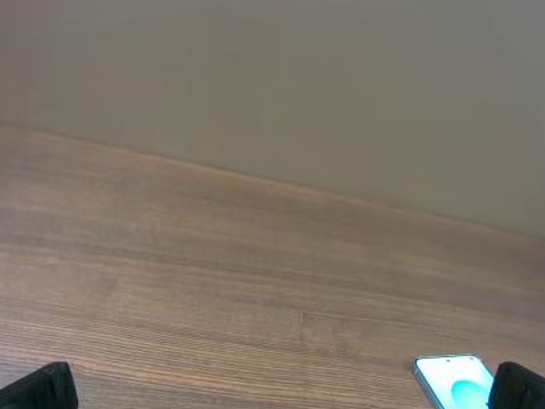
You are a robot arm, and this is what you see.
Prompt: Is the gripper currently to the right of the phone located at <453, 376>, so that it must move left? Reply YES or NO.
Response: NO

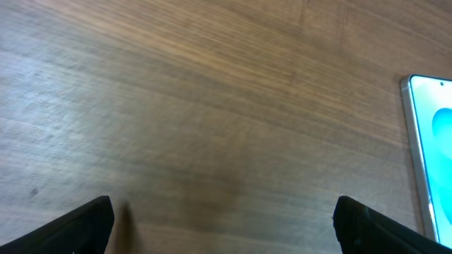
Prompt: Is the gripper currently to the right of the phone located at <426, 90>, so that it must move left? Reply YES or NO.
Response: NO

